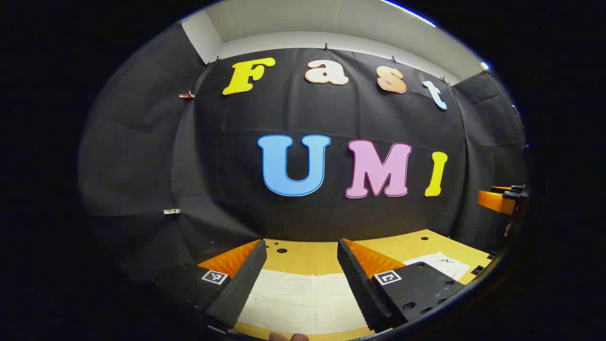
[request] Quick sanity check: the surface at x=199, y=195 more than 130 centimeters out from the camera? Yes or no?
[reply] no
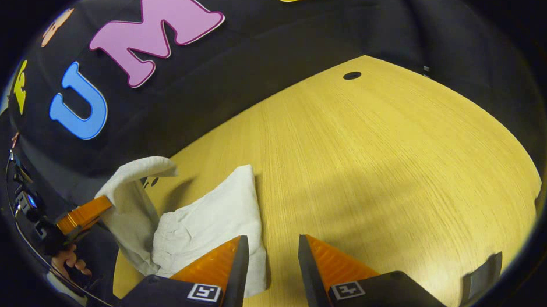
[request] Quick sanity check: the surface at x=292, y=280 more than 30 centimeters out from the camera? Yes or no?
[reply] no
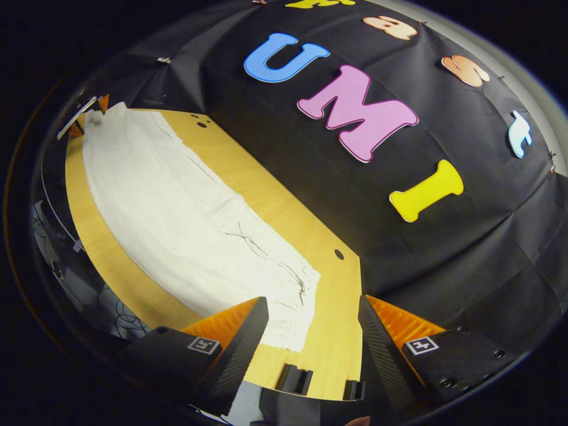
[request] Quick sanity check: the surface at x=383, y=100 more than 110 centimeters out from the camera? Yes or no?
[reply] no
